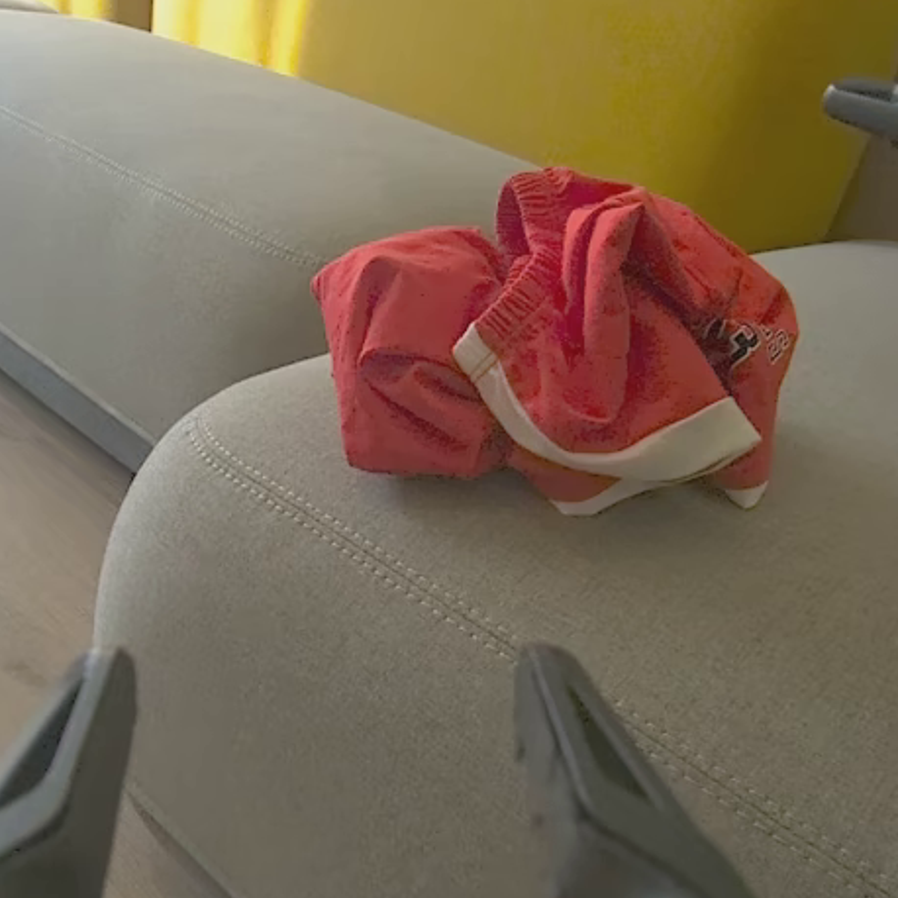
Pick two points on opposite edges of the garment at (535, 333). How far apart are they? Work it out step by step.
Physical size ≈ 21.3 cm
Edge pixels: (315, 287), (779, 385)
Size in pixels = √((779 - 315)² + (385 - 287)²) = 474 px
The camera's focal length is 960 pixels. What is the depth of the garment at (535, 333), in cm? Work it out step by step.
Depth = focal length · physical size / size in pixels = 960 · 21.3 / 474 = 43.1 cm
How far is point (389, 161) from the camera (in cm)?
94.2
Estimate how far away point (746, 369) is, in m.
0.417
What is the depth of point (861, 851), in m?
0.325
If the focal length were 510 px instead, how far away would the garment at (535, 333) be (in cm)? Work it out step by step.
Depth = focal length · physical size / size in pixels = 510 · 21.3 / 474 = 22.9 cm
